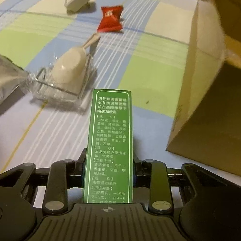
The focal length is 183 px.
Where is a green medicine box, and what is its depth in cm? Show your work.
Location: (111, 131)
Opposite edges: (87, 146), (132, 146)
Size in pixels = 132 − 87 = 45 px
True size ≈ 2.7 cm
Depth = focal length × true size / size in pixels = 183 × 2.7 / 45 = 11.0 cm
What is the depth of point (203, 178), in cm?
7.5
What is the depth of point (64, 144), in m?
0.19
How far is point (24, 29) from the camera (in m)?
0.32
